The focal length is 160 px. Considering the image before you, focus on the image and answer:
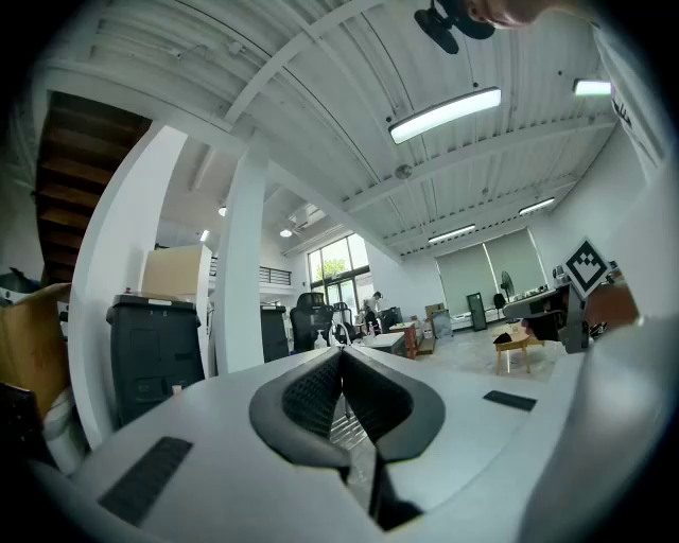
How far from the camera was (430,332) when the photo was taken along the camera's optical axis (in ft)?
14.072

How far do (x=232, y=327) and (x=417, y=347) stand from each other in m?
3.887

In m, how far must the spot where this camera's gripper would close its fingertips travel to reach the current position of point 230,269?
0.924

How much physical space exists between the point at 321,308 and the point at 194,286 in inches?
61.99

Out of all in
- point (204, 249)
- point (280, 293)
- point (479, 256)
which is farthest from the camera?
point (280, 293)

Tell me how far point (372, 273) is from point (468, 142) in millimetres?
5087

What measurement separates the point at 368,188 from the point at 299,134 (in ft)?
4.204

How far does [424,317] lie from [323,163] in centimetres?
525.3

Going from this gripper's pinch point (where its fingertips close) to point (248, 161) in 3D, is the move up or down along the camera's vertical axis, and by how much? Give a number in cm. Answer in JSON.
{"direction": "up", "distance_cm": 93.0}

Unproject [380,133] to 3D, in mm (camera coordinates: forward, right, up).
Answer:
(1414, 445, 1510)

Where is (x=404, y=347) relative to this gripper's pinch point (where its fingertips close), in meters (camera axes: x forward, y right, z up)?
(2.097, 0.979, -1.110)

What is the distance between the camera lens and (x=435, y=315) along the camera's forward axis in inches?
172.01

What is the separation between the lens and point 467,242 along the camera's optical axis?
15.052 ft

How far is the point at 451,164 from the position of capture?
1.629 meters

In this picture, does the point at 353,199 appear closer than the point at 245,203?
No

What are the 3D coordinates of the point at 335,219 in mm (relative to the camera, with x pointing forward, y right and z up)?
(2530, -62, 840)

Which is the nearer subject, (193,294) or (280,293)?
(193,294)

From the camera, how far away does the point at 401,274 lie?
5592mm

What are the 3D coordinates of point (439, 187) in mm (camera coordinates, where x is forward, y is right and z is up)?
(2334, 1729, 1448)

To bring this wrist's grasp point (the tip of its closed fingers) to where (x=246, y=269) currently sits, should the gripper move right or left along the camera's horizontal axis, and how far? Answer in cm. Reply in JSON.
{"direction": "left", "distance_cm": 56.4}

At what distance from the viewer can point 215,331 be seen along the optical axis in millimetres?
764

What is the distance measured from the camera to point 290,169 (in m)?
1.550

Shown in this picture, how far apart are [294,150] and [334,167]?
547 millimetres

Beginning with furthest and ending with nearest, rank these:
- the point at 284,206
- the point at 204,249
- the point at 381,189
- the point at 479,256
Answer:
the point at 284,206 → the point at 479,256 → the point at 381,189 → the point at 204,249

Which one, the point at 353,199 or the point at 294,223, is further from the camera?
the point at 294,223

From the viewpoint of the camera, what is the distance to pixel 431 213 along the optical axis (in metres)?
3.163

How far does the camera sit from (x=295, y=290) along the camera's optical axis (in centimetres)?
814.6
